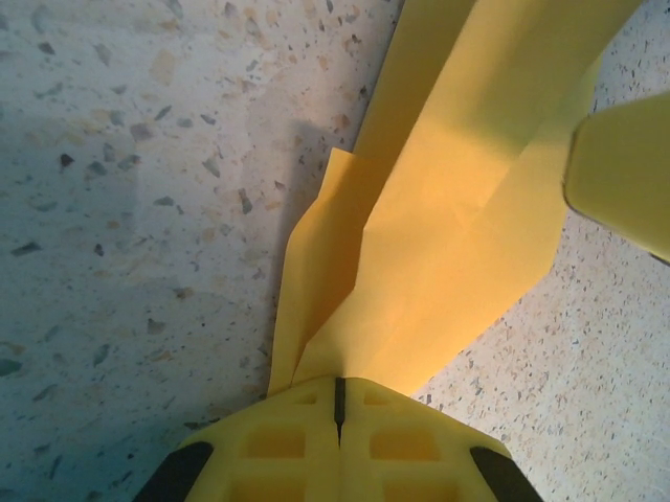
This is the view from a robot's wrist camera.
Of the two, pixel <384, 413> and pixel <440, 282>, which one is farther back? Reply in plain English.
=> Of pixel <384, 413> and pixel <440, 282>, the one farther from the camera is pixel <440, 282>.
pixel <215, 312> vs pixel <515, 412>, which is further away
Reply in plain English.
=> Of pixel <215, 312> and pixel <515, 412>, the one with the larger depth is pixel <515, 412>.
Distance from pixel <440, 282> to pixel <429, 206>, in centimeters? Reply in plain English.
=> Measured in 3D, the distance from pixel <429, 206> to pixel <440, 282> is 2.6 centimetres.
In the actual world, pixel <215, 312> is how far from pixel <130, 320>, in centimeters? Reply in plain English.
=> As the crow flies, pixel <215, 312> to pixel <130, 320> is 1.5 centimetres.
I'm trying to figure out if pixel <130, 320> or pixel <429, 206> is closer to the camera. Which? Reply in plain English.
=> From the camera's viewpoint, the closer of pixel <130, 320> and pixel <429, 206> is pixel <130, 320>.
